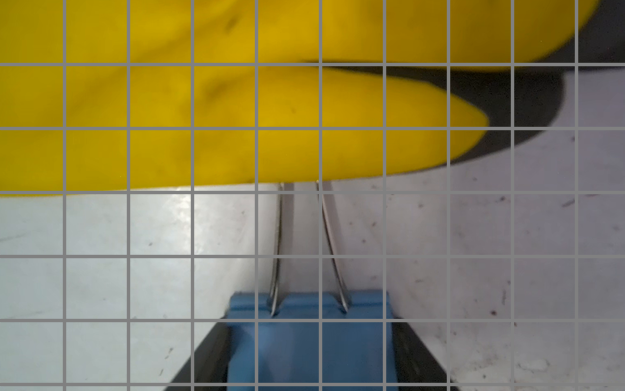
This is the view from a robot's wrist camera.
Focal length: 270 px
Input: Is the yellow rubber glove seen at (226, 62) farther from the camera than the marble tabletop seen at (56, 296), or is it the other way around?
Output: I think the marble tabletop.
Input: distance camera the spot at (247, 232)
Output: Its depth is about 0.082 m.
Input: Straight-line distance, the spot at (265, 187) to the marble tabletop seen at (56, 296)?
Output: My estimate is 0.082 m.
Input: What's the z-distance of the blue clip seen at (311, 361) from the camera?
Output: About 0.087 m from the camera.
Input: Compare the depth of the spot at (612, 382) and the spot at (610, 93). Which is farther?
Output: The spot at (612, 382).
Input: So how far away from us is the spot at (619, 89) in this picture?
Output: Depth: 0.062 m.
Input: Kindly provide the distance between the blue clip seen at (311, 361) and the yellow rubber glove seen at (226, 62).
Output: Close to 0.081 m.
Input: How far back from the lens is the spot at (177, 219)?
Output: 0.081 m or so.
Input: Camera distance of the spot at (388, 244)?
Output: Its depth is about 0.083 m.
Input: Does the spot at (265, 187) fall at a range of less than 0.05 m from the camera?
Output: No
